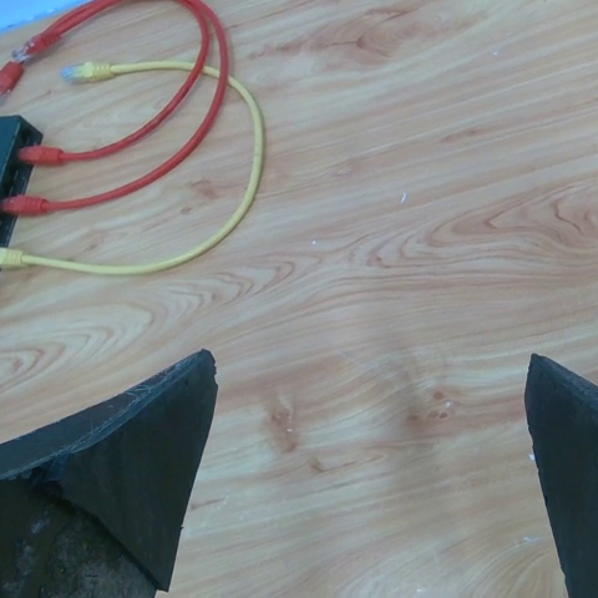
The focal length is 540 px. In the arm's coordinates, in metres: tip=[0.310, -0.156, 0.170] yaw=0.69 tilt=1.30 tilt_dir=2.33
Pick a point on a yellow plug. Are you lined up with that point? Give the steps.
Yellow plug: pixel (90, 71)
Spot straight below the gripper: (432, 448)
Gap right in the image ≈ -0.266 m
Gap up in the image ≈ 0.300 m
Image right, in the arm's axes = (cos(yaw), sin(yaw)) = (cos(0.69), sin(0.69)) = (0.771, 0.637)
Image up, in the arm's axes = (-sin(yaw), cos(yaw)) = (-0.637, 0.771)
Move = gap right * image right + gap up * image up = -0.266 * (0.771, 0.637) + 0.300 * (-0.637, 0.771) = (-0.396, 0.062) m
New position = tip + move = (0.310, -0.156) + (-0.396, 0.062) = (-0.086, -0.094) m
Length of the move = sqrt((-0.396)^2 + 0.062^2) = 0.401 m
Lined up (within 0.02 m)? 0.401 >= 0.02, so no
